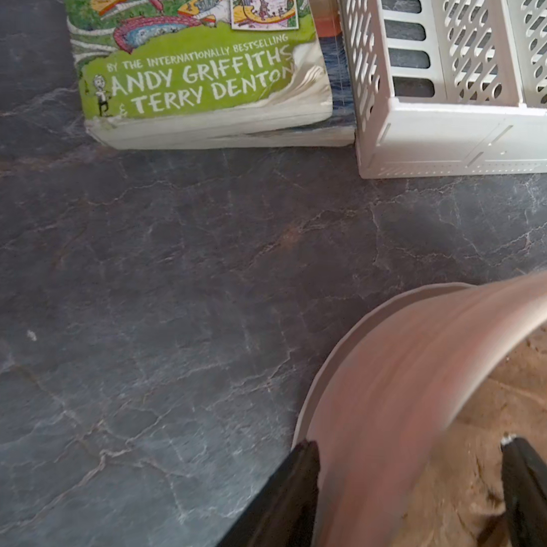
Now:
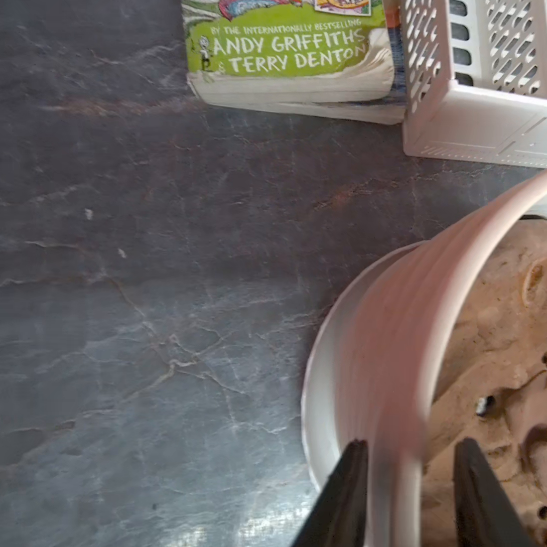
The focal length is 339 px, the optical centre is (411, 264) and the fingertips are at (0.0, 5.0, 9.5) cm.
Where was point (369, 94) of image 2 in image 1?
[308, 118]
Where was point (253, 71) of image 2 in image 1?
[161, 109]
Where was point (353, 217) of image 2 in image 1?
[305, 256]
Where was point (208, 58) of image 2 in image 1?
[105, 101]
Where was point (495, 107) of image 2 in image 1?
[449, 122]
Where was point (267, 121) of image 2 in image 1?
[196, 159]
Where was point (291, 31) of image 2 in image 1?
[205, 57]
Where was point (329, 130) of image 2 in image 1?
[271, 161]
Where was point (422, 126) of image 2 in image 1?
[373, 148]
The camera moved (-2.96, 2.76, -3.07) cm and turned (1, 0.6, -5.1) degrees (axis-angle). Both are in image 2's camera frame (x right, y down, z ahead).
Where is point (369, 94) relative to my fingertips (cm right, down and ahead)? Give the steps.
Match in image 1: (308, 118)
Lens distortion: small
With the camera's turn undone = (308, 118) rotated by (-1, -0.6, 5.1) degrees = (318, 116)
Shift in x = 318 − 369 = -51 px
Pixels from centre = 318 − 411 = -93 px
Depth = (focal length × move right − pixels from centre × move ahead) / shift = (339 × (-2.96) − (-93) × (-3.07)) / (-51) = (-1003.44 − 285.51) / (-51) = -1288.95 / (-51) = 25.3 cm
Right of the camera ≈ -3.2 cm
Down from the camera ≈ -11.9 cm
Offset = (right, down, depth) − fingertips = (-3.2, -11.9, 25.3) − (0.0, 5.0, 9.5) = (-3.2, -16.9, 15.8) cm
Would the fingertips close on that exact spot? no
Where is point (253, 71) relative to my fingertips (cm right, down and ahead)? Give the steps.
Match in image 1: (161, 109)
Lens distortion: small
With the camera's turn undone = (161, 109) rotated by (-1, -0.6, 5.1) degrees = (172, 93)
Shift in x = 172 − 253 = -81 px
Pixels from centre = 172 − 411 = -239 px
Depth = (focal length × move right − pixels from centre × move ahead) / shift = (339 × (-2.96) − (-239) × (-3.07)) / (-81) = (-1003.44 − 733.73) / (-81) = -1737.17 / (-81) = 21.4 cm
Right of the camera ≈ -10.0 cm
Down from the camera ≈ -11.5 cm
Offset = (right, down, depth) − fingertips = (-10.0, -11.5, 21.4) − (0.0, 5.0, 9.5) = (-10.0, -16.5, 11.9) cm
Would the fingertips close on that exact spot? no
